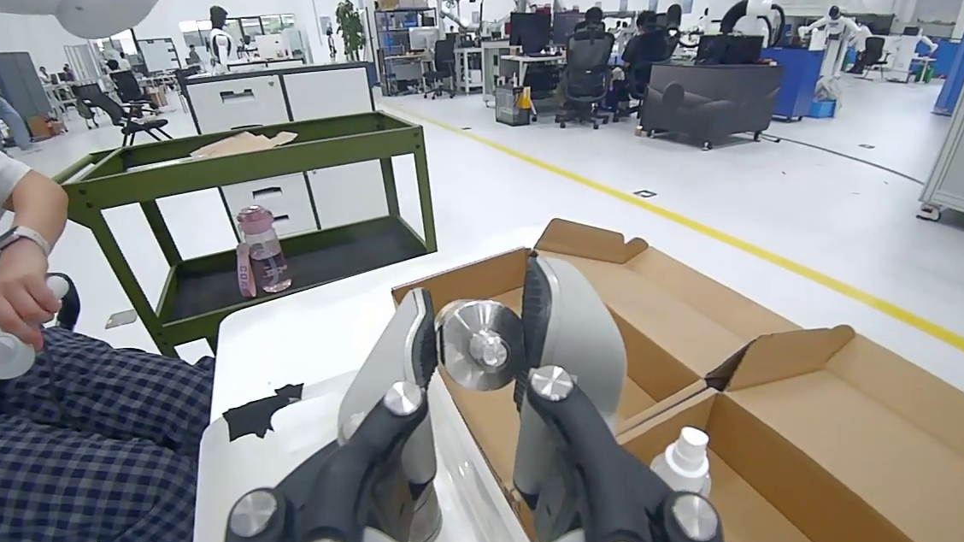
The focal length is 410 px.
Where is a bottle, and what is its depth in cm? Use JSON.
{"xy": [682, 466], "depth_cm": 24.6}
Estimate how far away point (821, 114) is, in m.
4.728
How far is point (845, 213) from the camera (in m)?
2.335
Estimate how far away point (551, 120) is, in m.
4.751
